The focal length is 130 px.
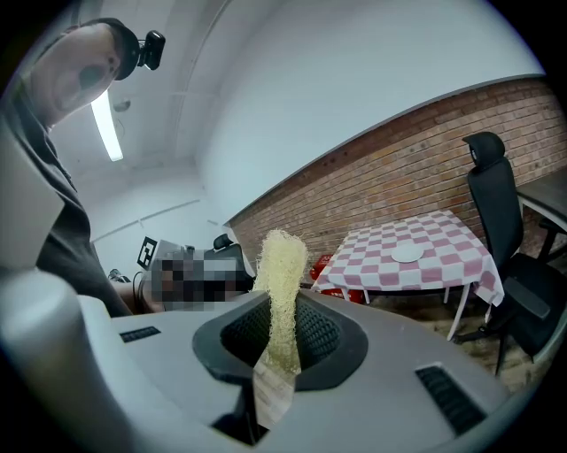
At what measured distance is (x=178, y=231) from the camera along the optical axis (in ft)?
7.049

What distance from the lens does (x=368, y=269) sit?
553mm

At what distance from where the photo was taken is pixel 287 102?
2.911 ft

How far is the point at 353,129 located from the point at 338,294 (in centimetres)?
143.8

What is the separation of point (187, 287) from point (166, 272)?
40 millimetres

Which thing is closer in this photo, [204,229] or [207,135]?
[207,135]

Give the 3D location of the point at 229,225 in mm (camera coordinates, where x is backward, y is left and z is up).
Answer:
(-2793, 1156, -19)

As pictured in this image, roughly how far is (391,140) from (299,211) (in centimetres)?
103.5

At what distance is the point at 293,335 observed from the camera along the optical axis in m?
0.092

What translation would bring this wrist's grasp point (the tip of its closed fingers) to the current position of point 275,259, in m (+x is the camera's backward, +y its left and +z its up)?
(0.010, -0.002, 0.027)

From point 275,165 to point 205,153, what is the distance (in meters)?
1.709

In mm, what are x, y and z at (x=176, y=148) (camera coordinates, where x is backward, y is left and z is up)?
(-1932, 1991, 1441)

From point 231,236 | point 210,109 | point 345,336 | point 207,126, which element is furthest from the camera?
point 231,236

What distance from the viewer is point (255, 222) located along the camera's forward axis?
2073 millimetres

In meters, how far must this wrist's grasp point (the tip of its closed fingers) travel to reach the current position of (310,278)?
1.762

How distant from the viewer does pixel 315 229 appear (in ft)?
4.501

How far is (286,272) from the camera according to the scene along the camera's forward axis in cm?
9.2

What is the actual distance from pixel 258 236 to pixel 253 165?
3.800 feet

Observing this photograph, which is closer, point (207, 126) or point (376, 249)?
point (376, 249)

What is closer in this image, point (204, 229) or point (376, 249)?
point (376, 249)

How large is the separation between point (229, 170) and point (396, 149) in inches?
74.44

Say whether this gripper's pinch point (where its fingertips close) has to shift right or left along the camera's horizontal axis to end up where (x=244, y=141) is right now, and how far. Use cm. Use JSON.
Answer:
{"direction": "left", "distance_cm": 43.4}

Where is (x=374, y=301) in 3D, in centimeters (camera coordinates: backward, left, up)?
(-105.8, -90.8, -76.1)

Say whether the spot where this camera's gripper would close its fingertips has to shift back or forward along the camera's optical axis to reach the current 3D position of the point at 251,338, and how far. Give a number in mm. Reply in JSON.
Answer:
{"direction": "back", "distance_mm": 36}

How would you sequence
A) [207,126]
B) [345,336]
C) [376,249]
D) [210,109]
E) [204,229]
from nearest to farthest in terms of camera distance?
[345,336] < [376,249] < [210,109] < [207,126] < [204,229]

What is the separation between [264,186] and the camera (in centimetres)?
144.3

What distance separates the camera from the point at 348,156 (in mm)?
909
